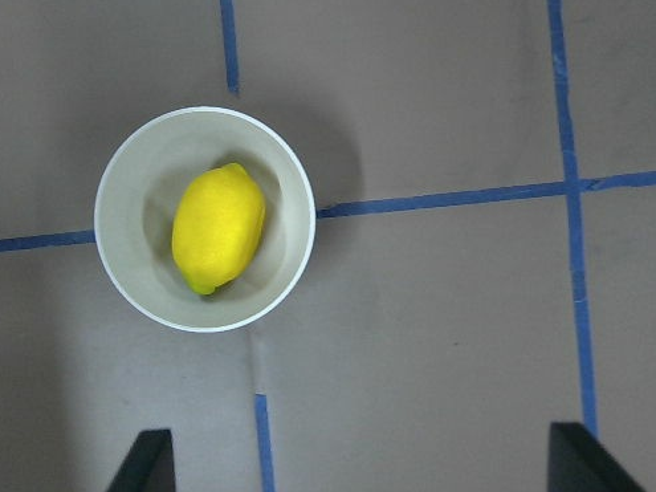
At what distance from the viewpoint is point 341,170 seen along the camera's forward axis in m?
0.471

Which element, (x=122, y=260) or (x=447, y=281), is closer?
(x=122, y=260)

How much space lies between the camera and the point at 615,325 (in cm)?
46.4

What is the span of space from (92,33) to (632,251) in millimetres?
445

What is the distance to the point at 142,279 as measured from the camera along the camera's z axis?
0.437 m

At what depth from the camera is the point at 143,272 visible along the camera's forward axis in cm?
44.3

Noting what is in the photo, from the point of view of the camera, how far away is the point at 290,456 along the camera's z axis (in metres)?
0.489

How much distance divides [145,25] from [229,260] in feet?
0.665

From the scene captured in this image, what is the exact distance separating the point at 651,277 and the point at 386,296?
0.194 meters

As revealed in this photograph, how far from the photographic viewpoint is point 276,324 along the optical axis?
19.05 inches

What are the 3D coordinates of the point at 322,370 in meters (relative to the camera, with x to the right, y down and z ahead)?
(-0.004, 0.096, 0.483)

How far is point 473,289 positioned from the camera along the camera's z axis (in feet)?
1.541

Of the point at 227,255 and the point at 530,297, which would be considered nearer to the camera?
the point at 227,255

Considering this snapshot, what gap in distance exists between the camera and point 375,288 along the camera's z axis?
1.560 ft

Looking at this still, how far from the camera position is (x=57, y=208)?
0.489 meters

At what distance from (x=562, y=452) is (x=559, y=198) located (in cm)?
35.1

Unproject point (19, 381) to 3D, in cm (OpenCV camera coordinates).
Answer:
(-25.2, 11.0, 50.2)

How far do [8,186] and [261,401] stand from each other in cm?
26.7

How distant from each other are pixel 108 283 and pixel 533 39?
377mm

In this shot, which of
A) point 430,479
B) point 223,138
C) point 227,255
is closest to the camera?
point 227,255

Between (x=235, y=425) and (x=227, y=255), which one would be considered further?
(x=235, y=425)

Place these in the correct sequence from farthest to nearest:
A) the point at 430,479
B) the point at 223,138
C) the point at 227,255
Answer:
1. the point at 430,479
2. the point at 223,138
3. the point at 227,255

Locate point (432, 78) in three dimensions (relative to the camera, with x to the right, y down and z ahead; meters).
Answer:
(0.079, -0.125, 0.460)
